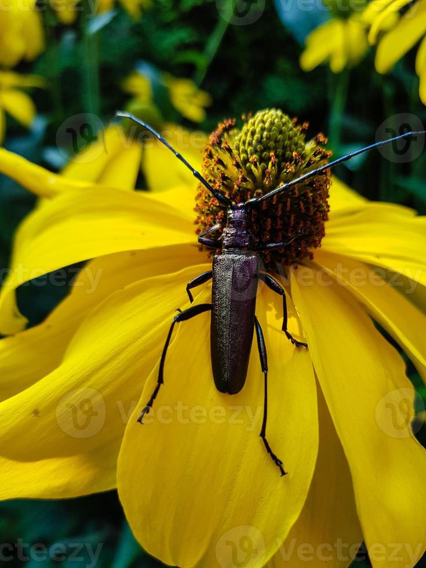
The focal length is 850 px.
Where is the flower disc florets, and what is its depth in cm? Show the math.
Position in the image: (261, 175)
Edge pixels: (233, 119), (310, 257)
Span in pixels = √((310 − 233)² + (257 − 119)²) = 158 px
Physical span ≈ 2.2 cm
Distance = focal length × physical span / span in pixels = 850 × 2.2 / 158 = 11.8 cm
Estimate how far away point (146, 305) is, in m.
0.11
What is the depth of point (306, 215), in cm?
11.9
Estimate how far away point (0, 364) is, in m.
0.11
